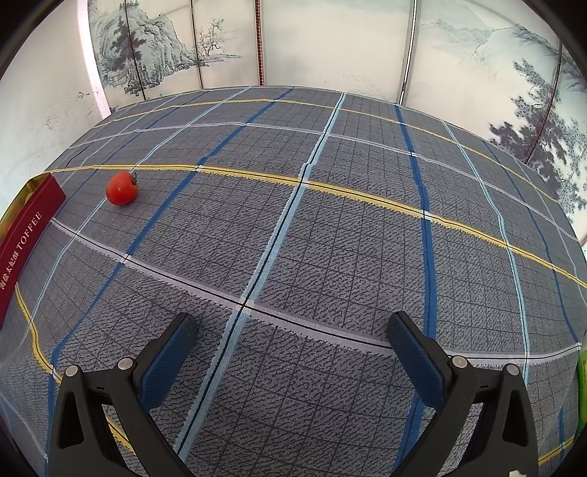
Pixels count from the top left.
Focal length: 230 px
[request] I'd like the distance from the camera to the grey plaid cloth at pixel (x=330, y=239). Write "null" for anything that's not in the picture.
[reply] It's roughly 14.6 centimetres from the lens.
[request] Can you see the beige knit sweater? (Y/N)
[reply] N
